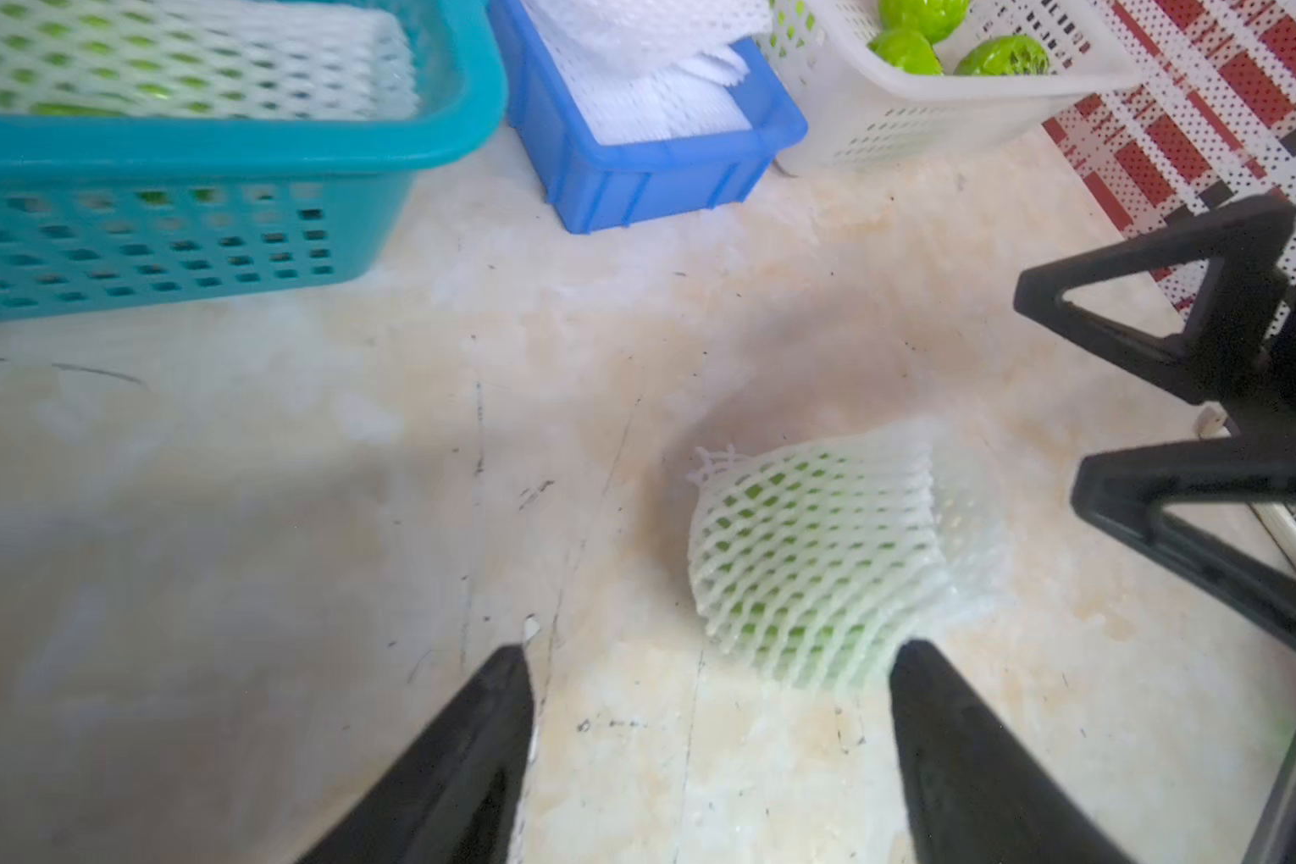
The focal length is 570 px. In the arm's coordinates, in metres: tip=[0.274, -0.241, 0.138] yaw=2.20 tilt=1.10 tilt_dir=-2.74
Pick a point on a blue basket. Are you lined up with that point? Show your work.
Blue basket: pixel (44, 215)
Spot straight below the gripper: (560, 716)
Gap right in the image ≈ -0.148 m
Gap up in the image ≈ 0.089 m
Image right, in the arm's axes = (cos(yaw), sin(yaw)) = (cos(2.20), sin(2.20)) = (-0.589, 0.808)
Image up, in the arm's axes = (-sin(yaw), cos(yaw)) = (-0.808, -0.589)
Move = gap right × image right + gap up × image up = -0.148 × (-0.589, 0.808) + 0.089 × (-0.808, -0.589) = (0.015, -0.172) m
New position = tip + move = (0.274, -0.241) + (0.015, -0.172) = (0.289, -0.413) m
Distance to move = √(0.015² + (-0.172)²) = 0.173 m
Lined up (within 0.02 m)? 0.173 ≥ 0.02, so no
